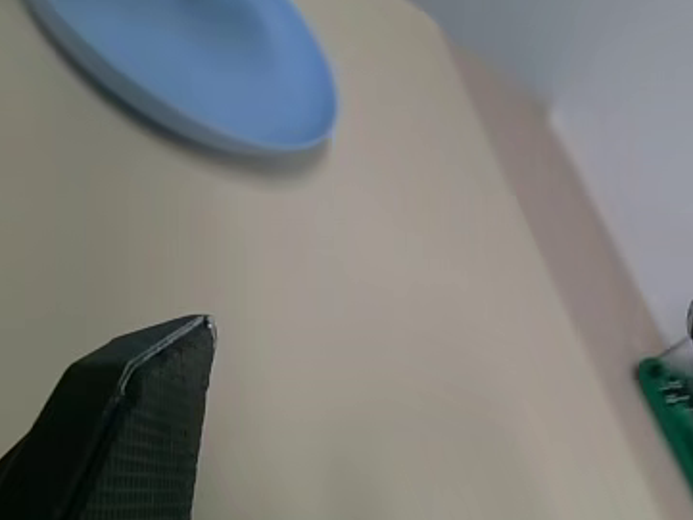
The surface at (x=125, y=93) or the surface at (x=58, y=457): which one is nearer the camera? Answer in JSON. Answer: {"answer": "surface at (x=58, y=457)"}
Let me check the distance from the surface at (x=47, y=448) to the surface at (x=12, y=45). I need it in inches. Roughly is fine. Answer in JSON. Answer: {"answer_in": 11}
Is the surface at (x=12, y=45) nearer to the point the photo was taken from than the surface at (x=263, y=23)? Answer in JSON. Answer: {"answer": true}
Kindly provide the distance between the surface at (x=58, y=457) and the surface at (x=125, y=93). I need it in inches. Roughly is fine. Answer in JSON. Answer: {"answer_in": 11}
